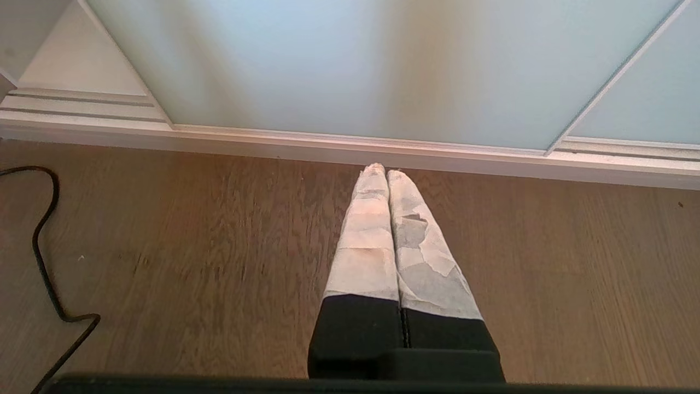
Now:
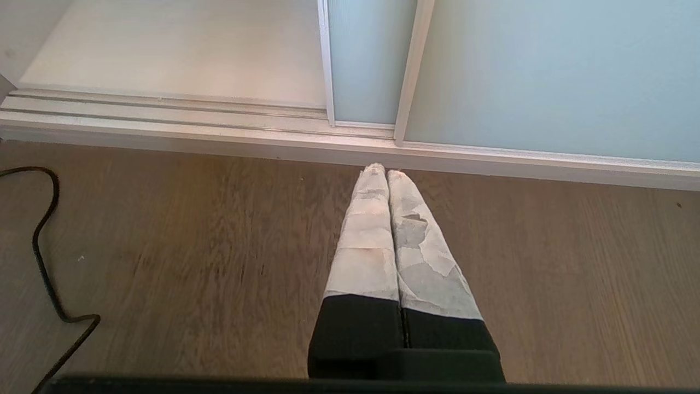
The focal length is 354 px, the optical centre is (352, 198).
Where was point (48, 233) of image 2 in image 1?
[48, 233]
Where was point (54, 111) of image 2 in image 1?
[53, 111]
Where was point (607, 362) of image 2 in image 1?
[607, 362]
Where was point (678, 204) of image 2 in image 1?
[679, 203]
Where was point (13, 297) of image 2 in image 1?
[14, 297]
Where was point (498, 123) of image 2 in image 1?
[499, 122]
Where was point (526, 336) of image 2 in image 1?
[527, 335]
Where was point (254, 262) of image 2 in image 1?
[254, 262]
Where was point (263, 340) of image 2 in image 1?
[263, 340]
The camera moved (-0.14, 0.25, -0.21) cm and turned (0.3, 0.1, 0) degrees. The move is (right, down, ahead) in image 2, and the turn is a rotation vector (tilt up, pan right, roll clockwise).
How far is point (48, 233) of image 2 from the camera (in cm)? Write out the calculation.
Same point in image 1: (48, 233)
Lens distortion: small
Without the rotation = (48, 233) rotated by (-0.3, -0.1, 0) degrees = (47, 235)
Parallax in y = 235 - 233 = 2 px, too small to triangulate
Depth by eye ≈ 73.4 cm
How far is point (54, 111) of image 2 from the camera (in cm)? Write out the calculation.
Same point in image 1: (53, 111)
Lens distortion: small
Without the rotation = (53, 111) rotated by (-0.3, -0.1, 0) degrees = (52, 113)
Parallax in x = 52 - 54 = -2 px, too small to triangulate
Depth by eye ≈ 78.6 cm
